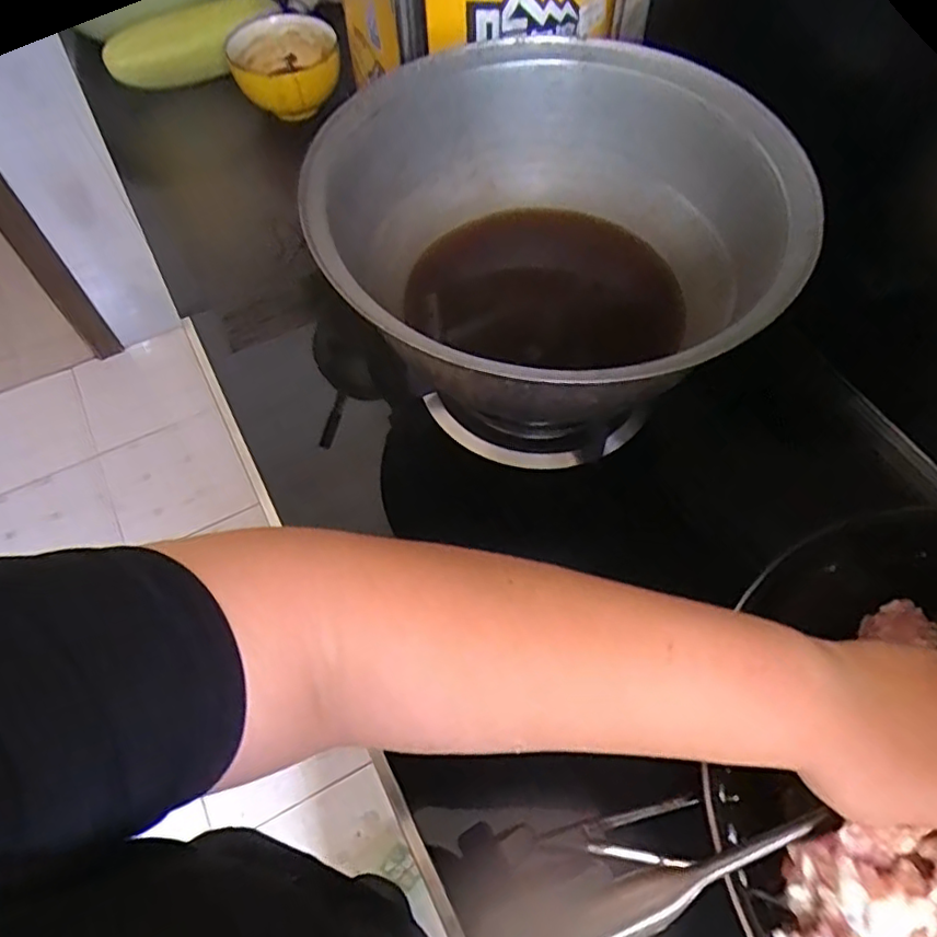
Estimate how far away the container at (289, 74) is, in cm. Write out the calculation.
Endpoints: (226, 60), (340, 60)
True size ~ 13.8 cm
Size in the image = 340 - 226 = 114 px
Focal length ~ 660 px
Depth = focal length * true size / size in the image = 660 * 13.8 / 114 = 79.9 cm
